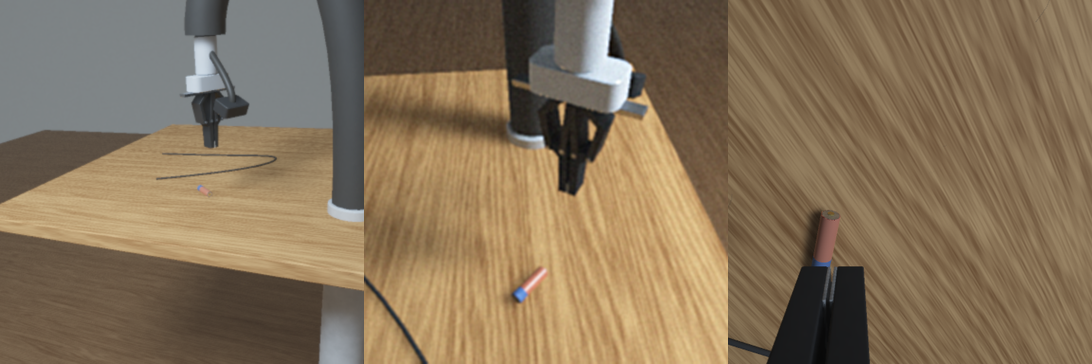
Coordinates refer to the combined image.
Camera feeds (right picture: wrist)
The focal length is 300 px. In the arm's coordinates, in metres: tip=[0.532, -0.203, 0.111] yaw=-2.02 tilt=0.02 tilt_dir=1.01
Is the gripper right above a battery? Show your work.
Battery: pixel (826, 238)
Spot straight below the gripper: (854, 166)
Gap right in the image ≈ -0.020 m
Gap up in the image ≈ -0.050 m
Image right, in the arm's axes = (cos(yaw), sin(yaw)) = (cos(-2.02), sin(-2.02)) = (-0.434, -0.901)
Image up, in the arm's axes = (-sin(yaw), cos(yaw)) = (0.901, -0.434)
Move = gap right * image right + gap up * image up = -0.020 * (-0.434, -0.901) + (-0.050) * (0.901, -0.434) = (-0.036, 0.040) m
Target = tip + move = (0.532, -0.203) + (-0.036, 0.040) = (0.496, -0.163) m
Length of the move = sqrt((-0.036)^2 + 0.040^2) = 0.054 m
Lined up (within 0.02 m)? 0.054 >= 0.02, so no
